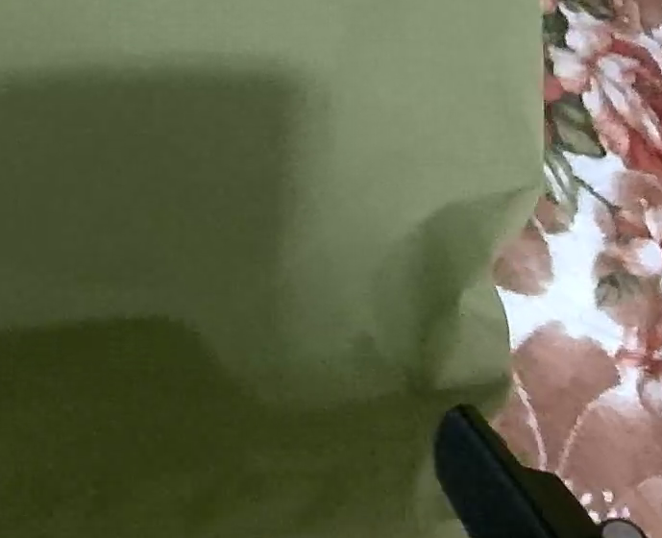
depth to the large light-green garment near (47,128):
0.140 metres
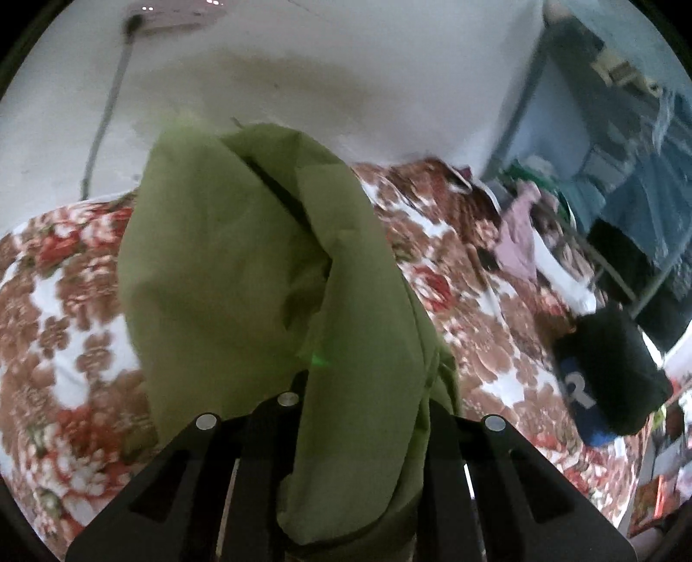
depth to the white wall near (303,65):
0.422 metres
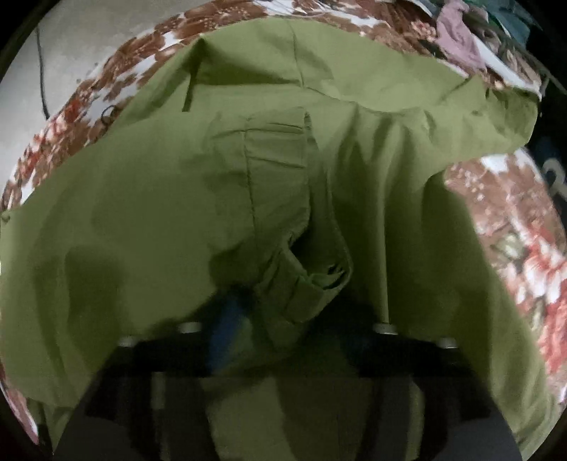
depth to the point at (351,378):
0.099 metres
